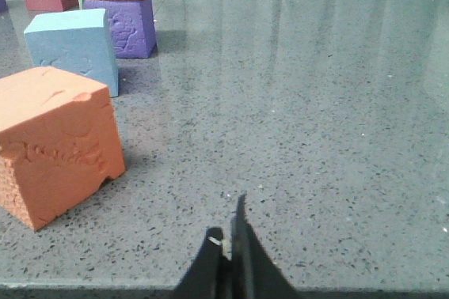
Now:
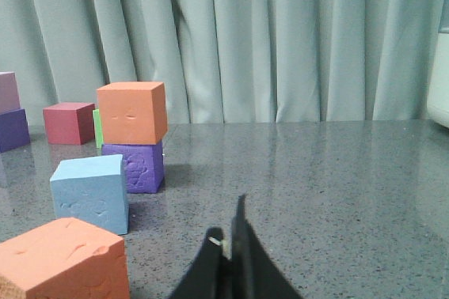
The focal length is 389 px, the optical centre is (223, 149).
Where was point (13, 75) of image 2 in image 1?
out of view
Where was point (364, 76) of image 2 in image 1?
out of view
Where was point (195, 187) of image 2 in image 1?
[190, 53]
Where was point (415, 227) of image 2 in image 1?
[430, 88]
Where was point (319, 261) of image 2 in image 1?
[324, 120]
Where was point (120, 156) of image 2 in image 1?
[103, 10]
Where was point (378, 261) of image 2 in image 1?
[387, 120]
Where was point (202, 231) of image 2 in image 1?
[198, 94]
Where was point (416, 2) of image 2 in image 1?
out of view
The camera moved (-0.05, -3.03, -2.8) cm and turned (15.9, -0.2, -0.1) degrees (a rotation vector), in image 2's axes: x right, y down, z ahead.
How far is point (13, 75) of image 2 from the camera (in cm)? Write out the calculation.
Same point in image 1: out of view, so can't triangulate
Depth by eye ≈ 63.4 cm
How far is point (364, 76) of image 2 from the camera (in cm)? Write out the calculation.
Same point in image 1: out of view, so can't triangulate
Depth by eye ≈ 74.6 cm
